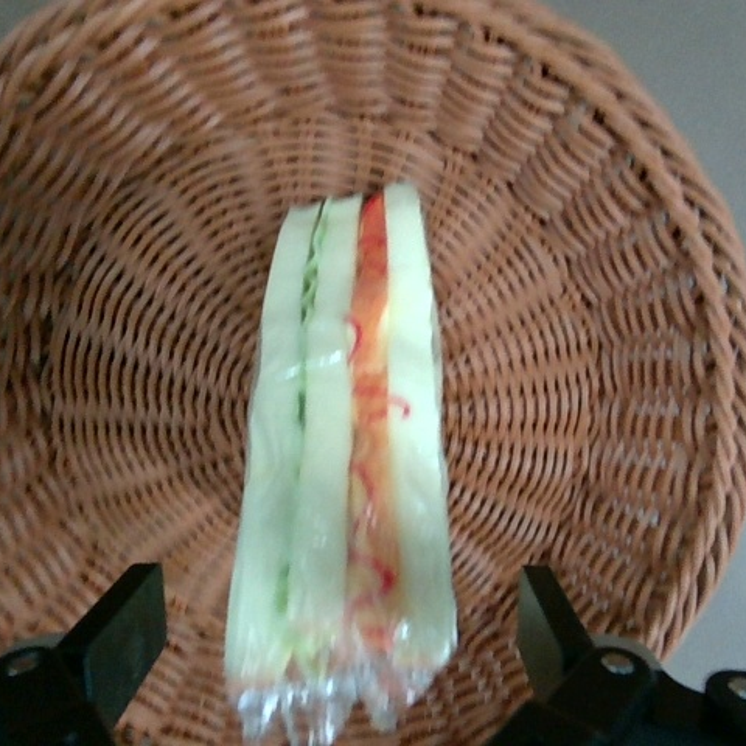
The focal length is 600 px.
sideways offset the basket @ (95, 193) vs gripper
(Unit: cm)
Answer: 9.2cm to the left
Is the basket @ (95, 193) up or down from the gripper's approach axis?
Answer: Up
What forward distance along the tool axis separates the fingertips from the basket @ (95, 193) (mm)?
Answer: Roughly 68mm
